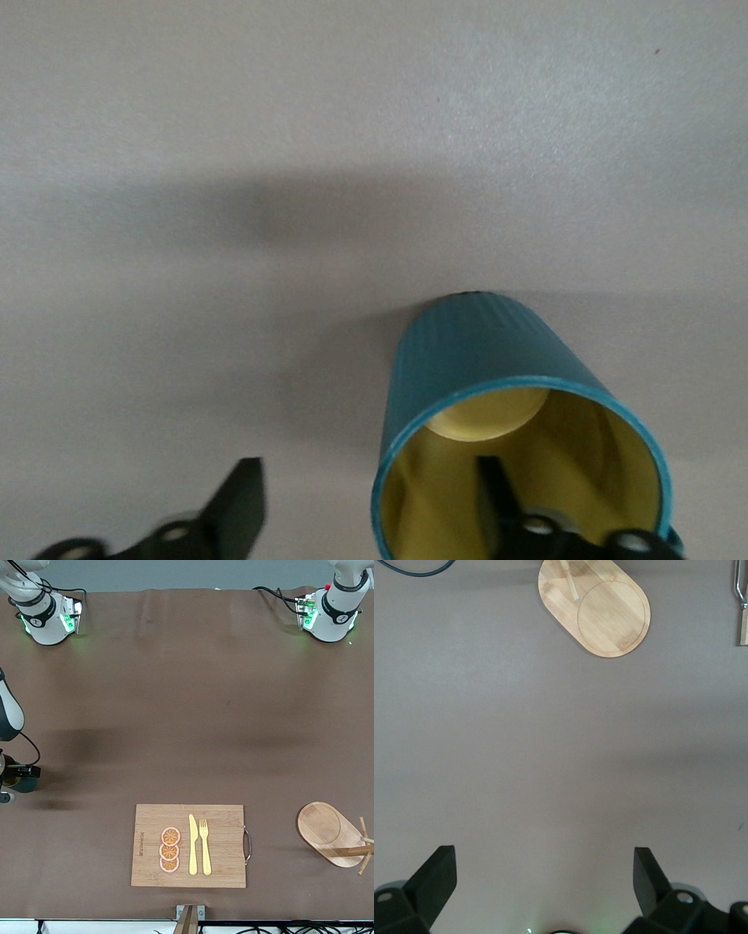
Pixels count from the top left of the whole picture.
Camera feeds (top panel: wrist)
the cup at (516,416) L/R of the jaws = right
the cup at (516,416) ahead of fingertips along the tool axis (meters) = 0.055
